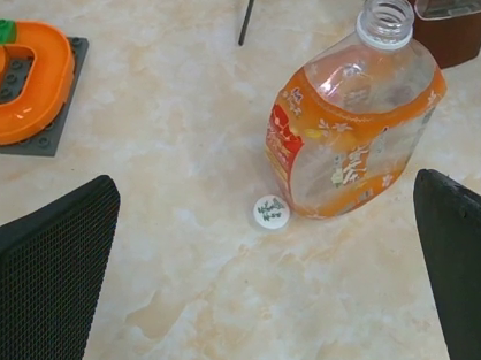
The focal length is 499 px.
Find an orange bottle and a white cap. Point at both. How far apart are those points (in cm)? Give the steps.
Orange bottle: at (352, 129), depth ≈ 29.2 cm
White cap: at (269, 212), depth ≈ 39.7 cm
Gap across the image ≈ 8.4 cm
Depth gap = 39.7 − 29.2 = 10.5 cm
Total distance = √(gap across the image² + depth gap²) = √(8.4² + 10.5²) = 13.4 cm
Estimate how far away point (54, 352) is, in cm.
10.3
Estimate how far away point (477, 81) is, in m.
0.491
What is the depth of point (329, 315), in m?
0.362
